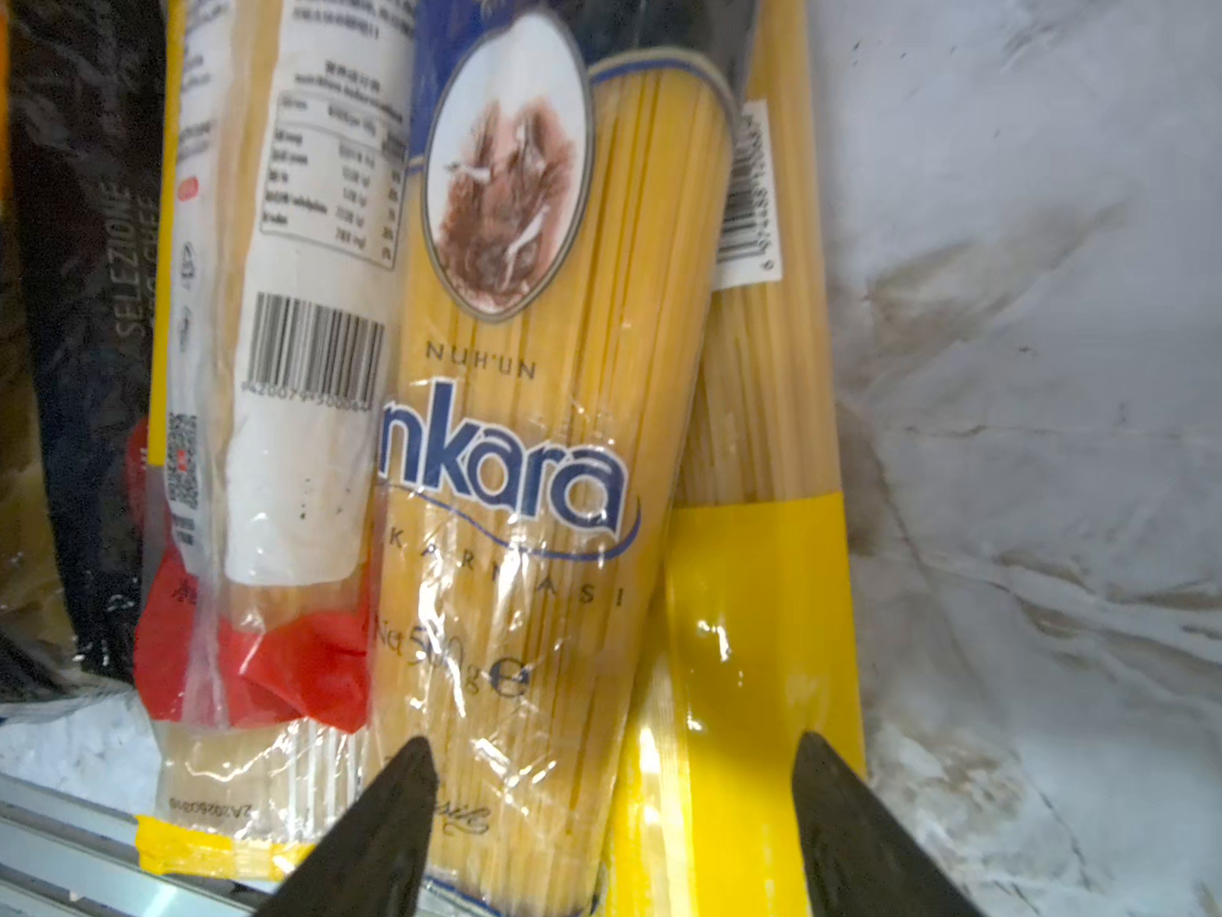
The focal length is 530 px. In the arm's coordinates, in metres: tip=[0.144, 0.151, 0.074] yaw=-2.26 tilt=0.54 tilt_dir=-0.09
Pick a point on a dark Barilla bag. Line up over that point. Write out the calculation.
Dark Barilla bag: at (87, 50)
Going straight down, the gripper lands at: (660, 675)
Offset right in the image ~ -0.187 m
Offset up in the image ~ 0.177 m
Image right, in the arm's axes = (cos(yaw), sin(yaw)) = (cos(-2.26), sin(-2.26)) = (-0.636, -0.772)
Image up, in the arm's axes = (-sin(yaw), cos(yaw)) = (0.772, -0.636)
Move = offset right * image right + offset up * image up = -0.187 * (-0.636, -0.772) + 0.177 * (0.772, -0.636) = (0.256, 0.032) m
Goal = tip + move = (0.144, 0.151) + (0.256, 0.032) = (0.400, 0.183) m
Length of the move = sqrt(0.256**2 + 0.032**2) = 0.258 m
Lined up before the move (within 0.02 m)? 0.258 >= 0.02, so no
